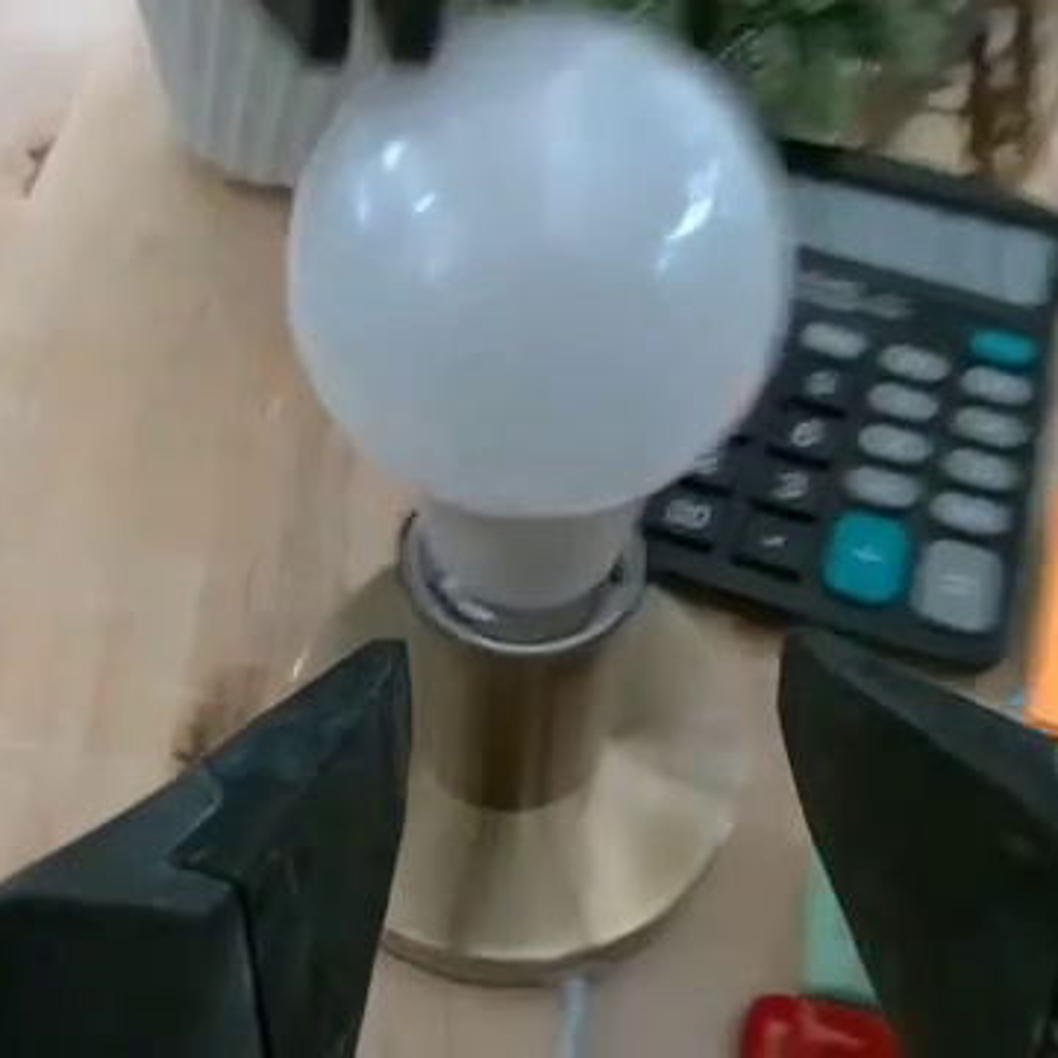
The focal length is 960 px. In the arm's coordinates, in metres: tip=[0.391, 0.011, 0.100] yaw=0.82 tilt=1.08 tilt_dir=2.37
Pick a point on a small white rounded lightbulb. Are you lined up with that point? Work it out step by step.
Small white rounded lightbulb: at (542, 248)
Spot straight below the gripper: (552, 946)
Error right in the picture ~ -0.008 m
Error up in the picture ~ 0.022 m
Picture right, in the arm's axes = (cos(yaw), sin(yaw)) = (cos(0.82), sin(0.82)) = (0.682, 0.731)
Picture up, in the arm's axes = (-sin(yaw), cos(yaw)) = (-0.731, 0.682)
Move = error right * picture right + error up * picture up = -0.008 * (0.682, 0.731) + 0.022 * (-0.731, 0.682) = (-0.022, 0.009) m
Goal = tip + move = (0.391, 0.011) + (-0.022, 0.009) = (0.369, 0.020) m
Distance to move = sqrt((-0.022)**2 + 0.009**2) = 0.024 m
Lined up (within 0.02 m)? 0.024 >= 0.02, so no
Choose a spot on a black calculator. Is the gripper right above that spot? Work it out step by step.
Black calculator: at (847, 515)
Spot straight below the gripper: (552, 946)
Error right in the picture ~ 0.075 m
Error up in the picture ~ 0.099 m
Picture right, in the arm's axes = (cos(yaw), sin(yaw)) = (cos(0.82), sin(0.82)) = (0.682, 0.731)
Picture up, in the arm's axes = (-sin(yaw), cos(yaw)) = (-0.731, 0.682)
Move = error right * picture right + error up * picture up = 0.075 * (0.682, 0.731) + 0.099 * (-0.731, 0.682) = (-0.021, 0.122) m
Goal = tip + move = (0.391, 0.011) + (-0.021, 0.122) = (0.370, 0.133) m
Distance to move = sqrt((-0.021)**2 + 0.122**2) = 0.124 m
Lined up (within 0.02 m)? 0.124 >= 0.02, so no
